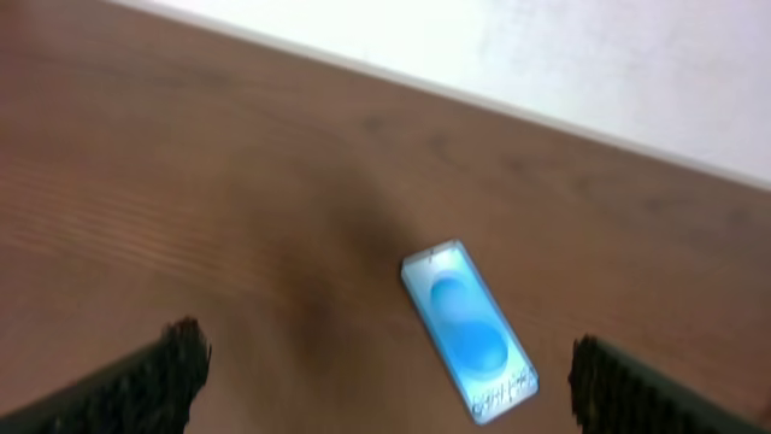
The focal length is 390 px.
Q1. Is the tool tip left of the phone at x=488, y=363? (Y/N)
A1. Y

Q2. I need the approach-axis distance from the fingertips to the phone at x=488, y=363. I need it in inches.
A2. About 7.3 inches, forward only.

